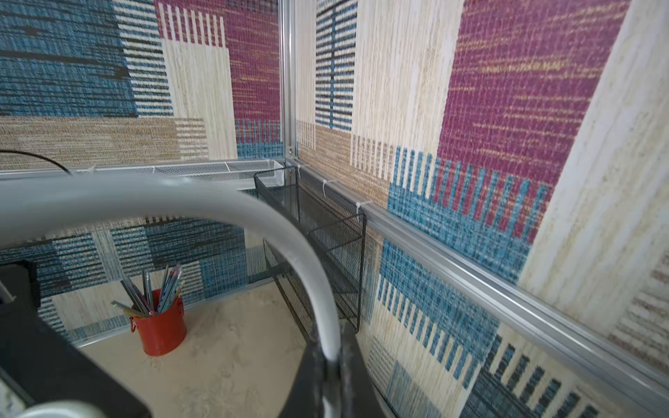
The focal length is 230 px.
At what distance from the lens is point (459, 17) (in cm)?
26.8

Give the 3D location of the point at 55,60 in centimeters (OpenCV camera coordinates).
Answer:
(-53.2, -26.3, 45.5)

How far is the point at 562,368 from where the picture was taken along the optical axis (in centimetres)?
25.2

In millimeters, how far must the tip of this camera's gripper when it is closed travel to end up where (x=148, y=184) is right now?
82

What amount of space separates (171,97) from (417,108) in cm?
56.7

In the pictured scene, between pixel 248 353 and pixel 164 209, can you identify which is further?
pixel 248 353

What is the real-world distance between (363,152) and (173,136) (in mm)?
487

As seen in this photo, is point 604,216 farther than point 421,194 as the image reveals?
No

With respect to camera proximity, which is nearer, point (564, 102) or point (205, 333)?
point (564, 102)

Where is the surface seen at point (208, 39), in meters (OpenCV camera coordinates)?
(-0.292, -0.374, 0.563)

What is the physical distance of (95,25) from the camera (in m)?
0.465

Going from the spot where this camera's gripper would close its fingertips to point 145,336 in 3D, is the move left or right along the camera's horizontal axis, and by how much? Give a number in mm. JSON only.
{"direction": "left", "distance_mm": 434}

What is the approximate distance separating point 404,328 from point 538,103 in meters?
0.393

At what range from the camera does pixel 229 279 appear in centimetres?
81.7

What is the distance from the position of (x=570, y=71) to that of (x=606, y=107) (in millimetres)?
40

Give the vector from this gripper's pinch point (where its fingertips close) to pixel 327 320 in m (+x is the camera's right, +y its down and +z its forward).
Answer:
(-0.002, -0.016, -0.018)

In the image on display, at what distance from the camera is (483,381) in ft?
1.088

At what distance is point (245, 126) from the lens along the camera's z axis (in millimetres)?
674

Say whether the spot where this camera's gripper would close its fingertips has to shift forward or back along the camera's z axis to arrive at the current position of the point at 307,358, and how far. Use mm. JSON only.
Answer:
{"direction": "back", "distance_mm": 20}

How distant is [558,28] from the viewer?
20.5 cm

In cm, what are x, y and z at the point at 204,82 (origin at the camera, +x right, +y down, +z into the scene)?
(-31.7, -29.0, 58.9)

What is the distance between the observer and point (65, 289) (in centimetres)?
59.4

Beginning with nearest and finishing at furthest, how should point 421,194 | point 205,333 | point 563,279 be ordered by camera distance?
point 563,279, point 421,194, point 205,333

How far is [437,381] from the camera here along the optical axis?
40.3cm

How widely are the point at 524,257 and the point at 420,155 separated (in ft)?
0.570

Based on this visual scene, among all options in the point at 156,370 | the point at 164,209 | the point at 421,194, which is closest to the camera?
the point at 164,209

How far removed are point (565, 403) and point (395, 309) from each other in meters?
0.250
